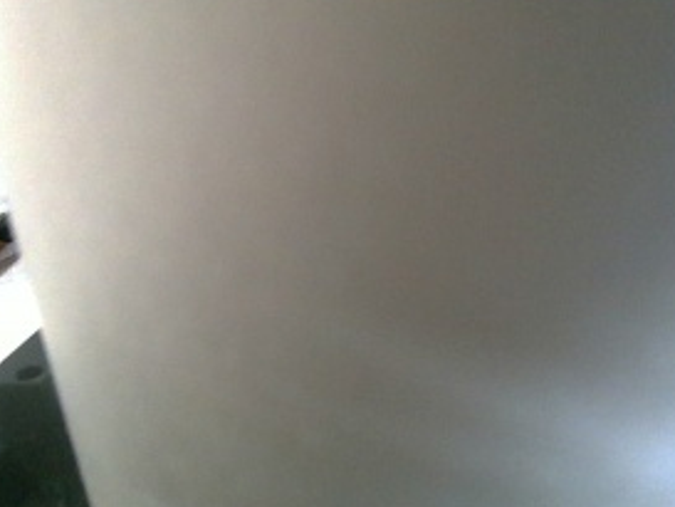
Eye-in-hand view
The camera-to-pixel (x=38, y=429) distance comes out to 5 cm.
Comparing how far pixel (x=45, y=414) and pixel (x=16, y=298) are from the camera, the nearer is pixel (x=45, y=414).
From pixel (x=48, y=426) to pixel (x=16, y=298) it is 16 cm.
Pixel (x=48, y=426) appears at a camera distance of 5 cm.
